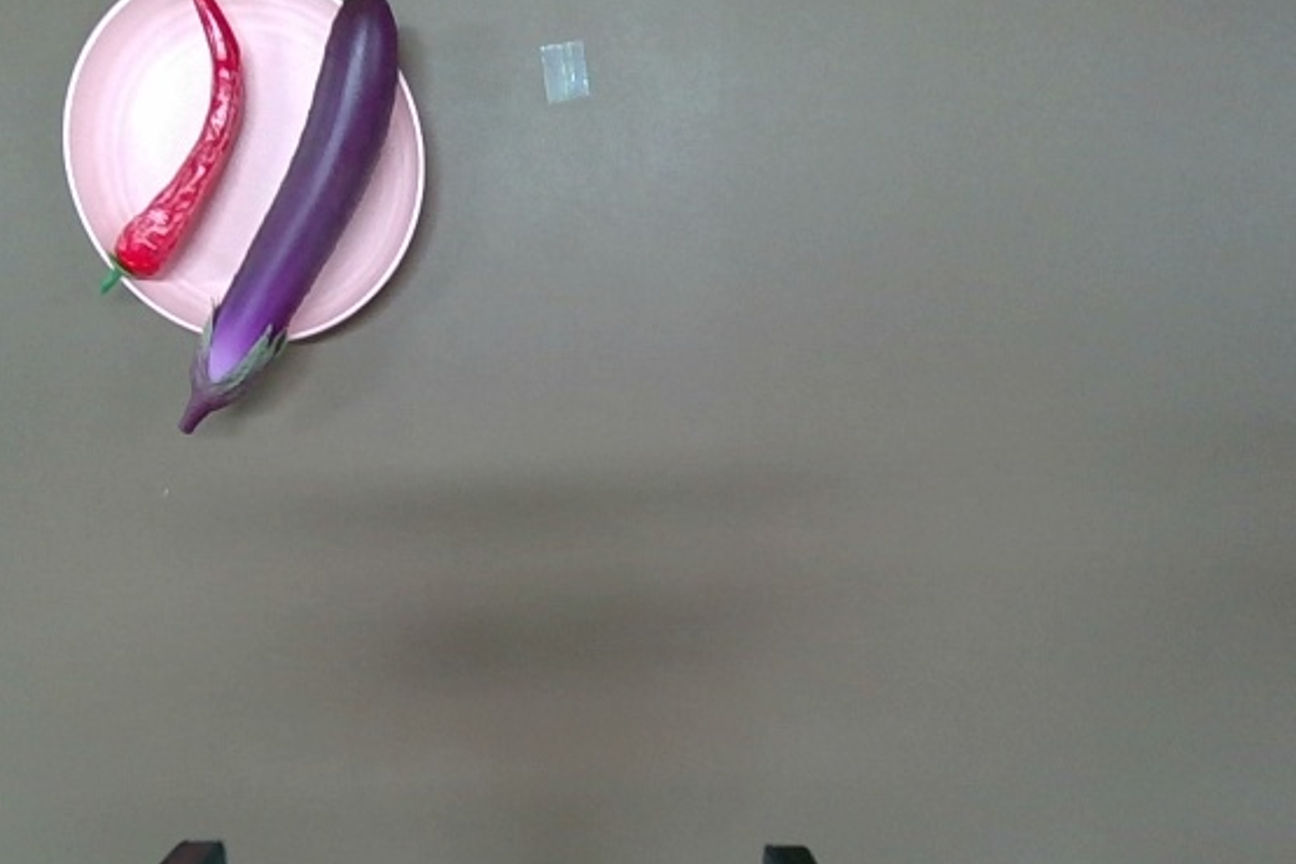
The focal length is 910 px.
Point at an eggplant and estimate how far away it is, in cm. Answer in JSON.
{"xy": [307, 183], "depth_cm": 46.5}
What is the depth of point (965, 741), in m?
0.608
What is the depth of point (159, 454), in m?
0.559
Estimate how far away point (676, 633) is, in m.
0.589
